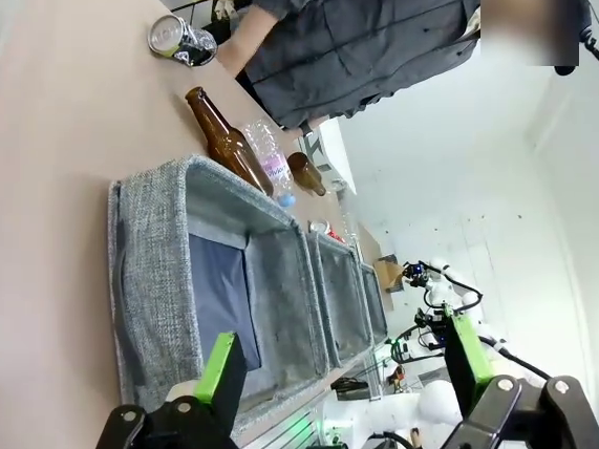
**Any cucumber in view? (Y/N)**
N

